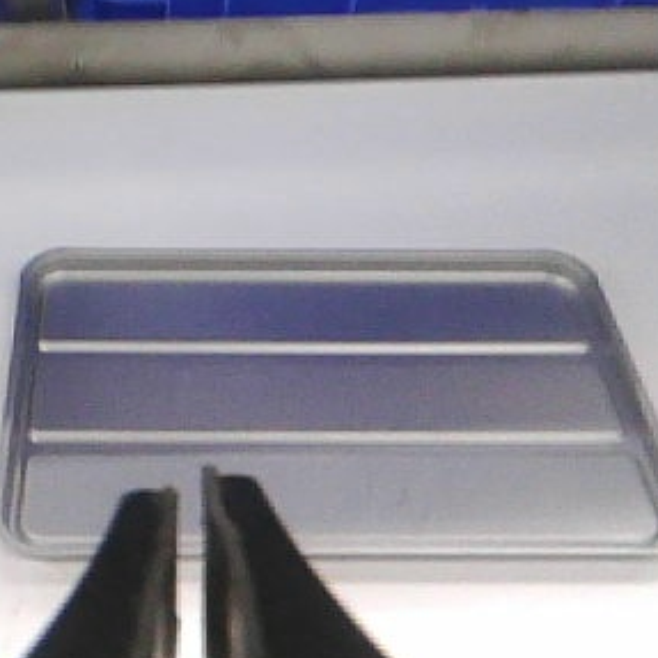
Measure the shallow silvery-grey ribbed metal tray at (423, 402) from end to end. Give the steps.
True size: about 23.5 cm
Opposite edges: (8, 403), (645, 403)
Apparent size = 645 - 8 = 637 px
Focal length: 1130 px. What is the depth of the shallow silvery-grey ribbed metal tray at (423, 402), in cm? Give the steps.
Depth = focal length * true size / apparent size = 1130 * 23.5 / 637 = 41.7 cm
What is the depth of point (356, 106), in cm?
56.3
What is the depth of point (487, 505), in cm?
39.2
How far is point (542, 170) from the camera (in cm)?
52.9
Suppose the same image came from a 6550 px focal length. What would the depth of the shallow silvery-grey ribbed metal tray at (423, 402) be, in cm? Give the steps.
Depth = focal length * true size / apparent size = 6550 * 23.5 / 637 = 241.6 cm
